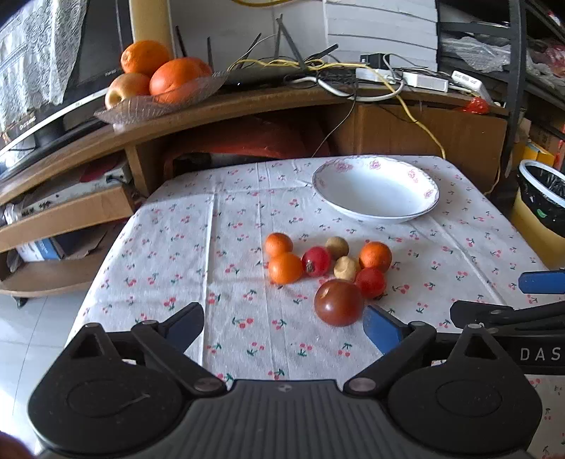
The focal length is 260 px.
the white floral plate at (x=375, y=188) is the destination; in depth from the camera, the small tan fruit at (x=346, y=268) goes farther
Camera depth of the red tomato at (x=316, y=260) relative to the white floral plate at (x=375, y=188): closer.
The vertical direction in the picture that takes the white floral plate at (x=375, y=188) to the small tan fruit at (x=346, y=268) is down.
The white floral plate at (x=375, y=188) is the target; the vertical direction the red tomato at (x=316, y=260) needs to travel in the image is up.
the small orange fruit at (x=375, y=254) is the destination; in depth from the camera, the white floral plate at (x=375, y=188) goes closer
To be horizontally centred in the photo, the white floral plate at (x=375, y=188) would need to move left.
